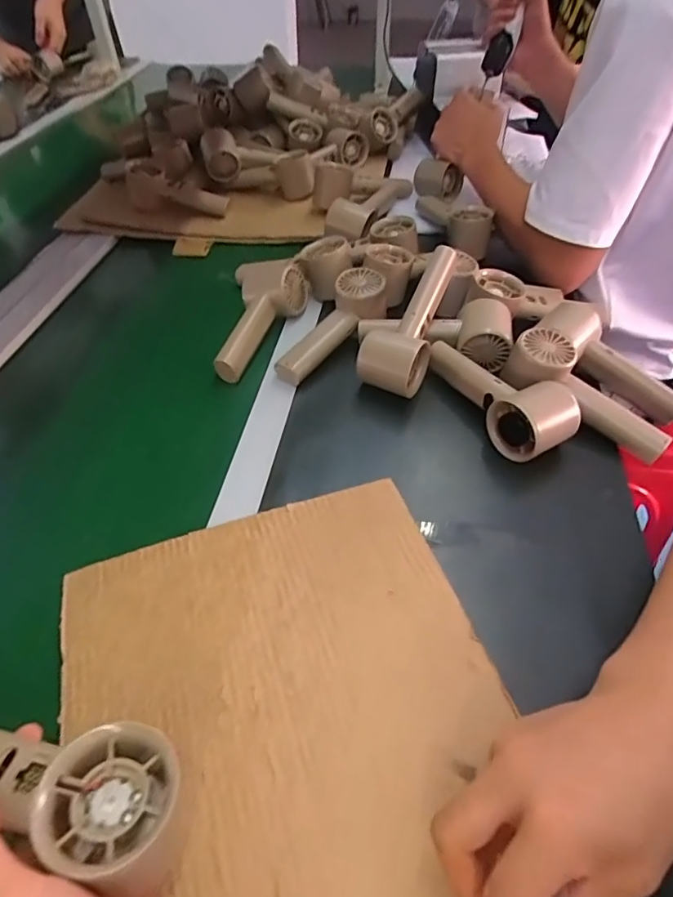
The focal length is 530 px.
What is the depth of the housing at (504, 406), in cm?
50.8
